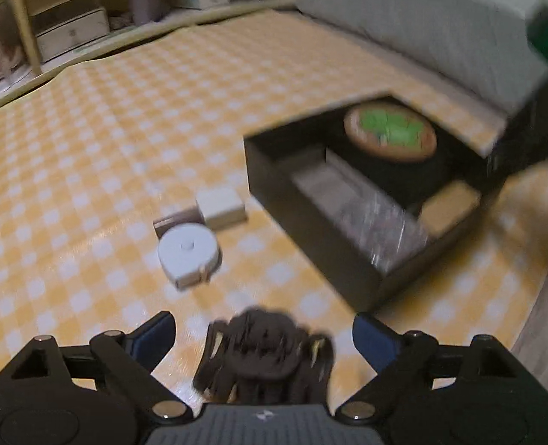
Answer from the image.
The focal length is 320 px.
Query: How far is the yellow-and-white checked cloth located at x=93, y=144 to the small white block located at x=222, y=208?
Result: approximately 22.2 cm
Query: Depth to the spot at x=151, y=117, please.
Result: approximately 40.4 cm
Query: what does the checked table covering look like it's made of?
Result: Woven fabric, probably
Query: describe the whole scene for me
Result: A table covered in a yellow-and-white checked cloth holds an open black box with a few items inside, including a round one with a green center. To the left of the box are a white round object and a small white block next to a dark piece. Black gripper fingers come in from the bottom edge, with a dark bumpy object between them.
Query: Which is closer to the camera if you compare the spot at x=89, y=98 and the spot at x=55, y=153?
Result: the spot at x=55, y=153
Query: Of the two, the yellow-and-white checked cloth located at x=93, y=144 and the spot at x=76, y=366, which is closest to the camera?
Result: the spot at x=76, y=366
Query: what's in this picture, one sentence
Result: A black gripper over a checked tablecloth with an open black box and a few small objects on it.
